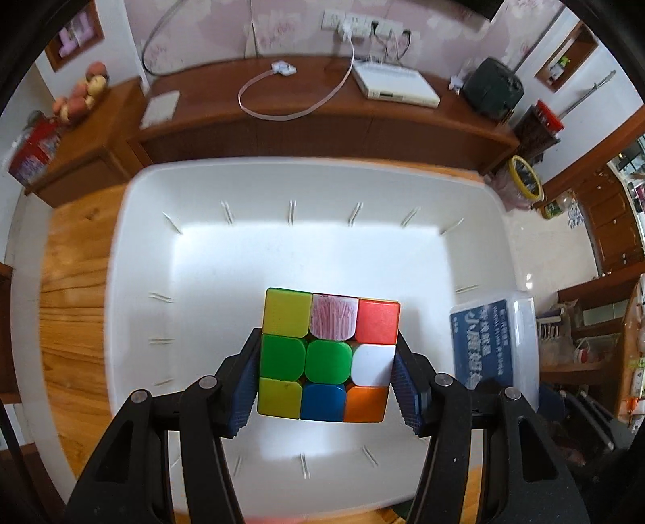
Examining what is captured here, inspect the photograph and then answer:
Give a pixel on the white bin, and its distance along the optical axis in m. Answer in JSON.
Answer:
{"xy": [133, 282], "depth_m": 0.140}

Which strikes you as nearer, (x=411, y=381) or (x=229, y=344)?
(x=411, y=381)

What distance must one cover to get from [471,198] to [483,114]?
44.31 inches

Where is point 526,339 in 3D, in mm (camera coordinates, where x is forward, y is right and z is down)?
(94, 107, 37)

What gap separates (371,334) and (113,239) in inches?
10.85

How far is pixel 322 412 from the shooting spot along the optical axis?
0.086 m

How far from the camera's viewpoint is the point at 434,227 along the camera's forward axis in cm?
25.3

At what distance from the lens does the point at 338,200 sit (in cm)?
20.3

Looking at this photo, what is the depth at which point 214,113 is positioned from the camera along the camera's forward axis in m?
0.598

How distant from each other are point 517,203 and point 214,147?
1.423 meters

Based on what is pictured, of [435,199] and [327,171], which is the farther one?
[435,199]

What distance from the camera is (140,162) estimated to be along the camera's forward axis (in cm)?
65.9

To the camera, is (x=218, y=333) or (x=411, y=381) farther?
(x=218, y=333)

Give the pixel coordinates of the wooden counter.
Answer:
(77, 282)

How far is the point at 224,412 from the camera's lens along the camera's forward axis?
6.1 centimetres

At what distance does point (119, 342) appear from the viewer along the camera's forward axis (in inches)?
4.57

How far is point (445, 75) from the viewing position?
868 mm

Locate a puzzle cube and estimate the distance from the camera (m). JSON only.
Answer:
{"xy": [329, 355], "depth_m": 0.087}

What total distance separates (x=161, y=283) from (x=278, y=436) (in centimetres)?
16.9

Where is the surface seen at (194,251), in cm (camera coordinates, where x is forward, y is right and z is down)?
(20.9, -12.0, -1.7)
